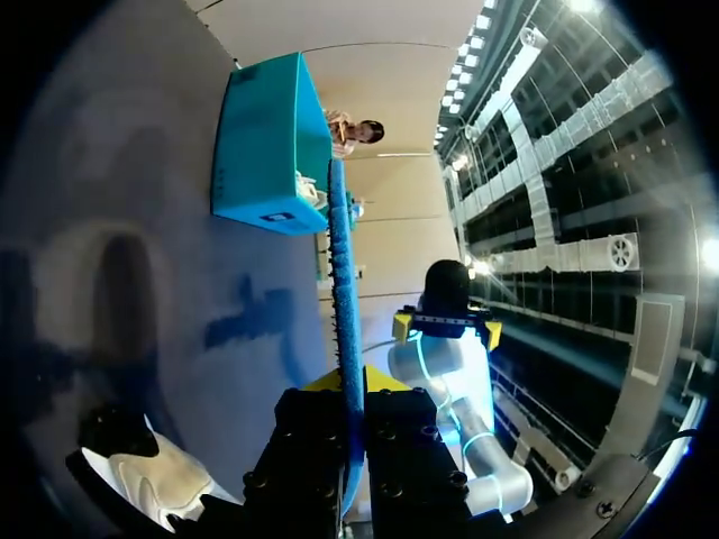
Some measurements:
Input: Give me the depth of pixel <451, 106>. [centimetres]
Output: 440 cm
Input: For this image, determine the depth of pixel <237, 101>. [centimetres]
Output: 28 cm
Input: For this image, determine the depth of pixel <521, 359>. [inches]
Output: 176 in
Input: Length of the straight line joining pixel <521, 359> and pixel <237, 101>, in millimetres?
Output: 6347 mm
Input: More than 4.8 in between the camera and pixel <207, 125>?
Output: yes
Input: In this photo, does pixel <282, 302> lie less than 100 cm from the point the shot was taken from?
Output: yes
